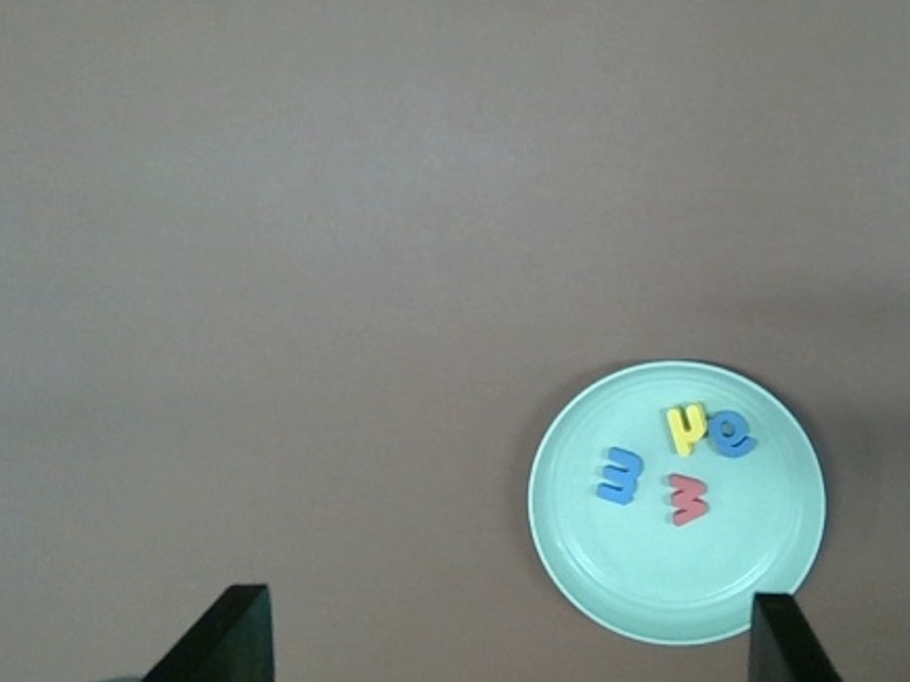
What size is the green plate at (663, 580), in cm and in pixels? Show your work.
True size ~ 19.9 cm
Opposite edges: (529, 502), (825, 502)
Size in pixels = 825 - 529 = 296 px
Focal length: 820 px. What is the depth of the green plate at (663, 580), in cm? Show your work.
Depth = focal length * true size / size in pixels = 820 * 19.9 / 296 = 55.1 cm
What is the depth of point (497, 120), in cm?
55.3
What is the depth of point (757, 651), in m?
0.14
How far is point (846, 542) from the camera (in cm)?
56.4
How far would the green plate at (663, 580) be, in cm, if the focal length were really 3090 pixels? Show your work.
Depth = focal length * true size / size in pixels = 3090 * 19.9 / 296 = 207.7 cm
